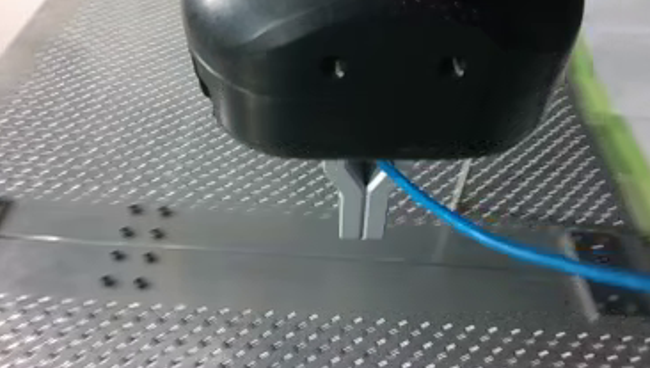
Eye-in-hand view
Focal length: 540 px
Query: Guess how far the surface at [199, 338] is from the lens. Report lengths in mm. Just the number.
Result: 459
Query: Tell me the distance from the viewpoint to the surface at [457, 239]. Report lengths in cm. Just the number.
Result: 55.1
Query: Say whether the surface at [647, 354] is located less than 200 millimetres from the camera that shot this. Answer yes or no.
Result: No.
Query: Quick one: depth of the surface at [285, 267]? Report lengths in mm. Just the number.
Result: 515
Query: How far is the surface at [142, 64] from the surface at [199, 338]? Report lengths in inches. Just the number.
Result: 17.1
